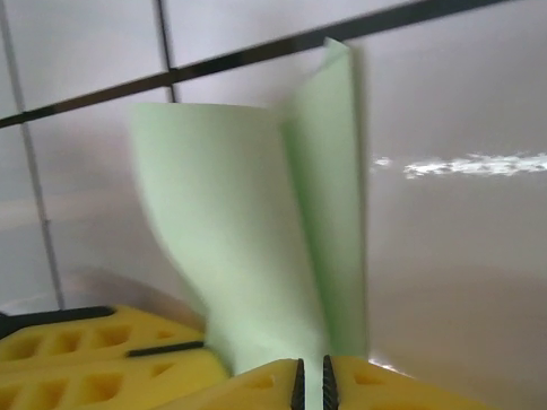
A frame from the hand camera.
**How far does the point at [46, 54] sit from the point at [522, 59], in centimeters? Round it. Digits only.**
16

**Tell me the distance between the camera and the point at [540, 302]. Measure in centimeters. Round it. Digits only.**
7

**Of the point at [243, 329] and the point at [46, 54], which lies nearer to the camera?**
point at [243, 329]

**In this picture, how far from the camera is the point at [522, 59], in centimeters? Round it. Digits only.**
7

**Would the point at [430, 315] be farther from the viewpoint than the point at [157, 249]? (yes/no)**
No

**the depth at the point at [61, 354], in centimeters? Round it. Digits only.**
13

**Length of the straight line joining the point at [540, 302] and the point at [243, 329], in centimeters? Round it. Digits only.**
7

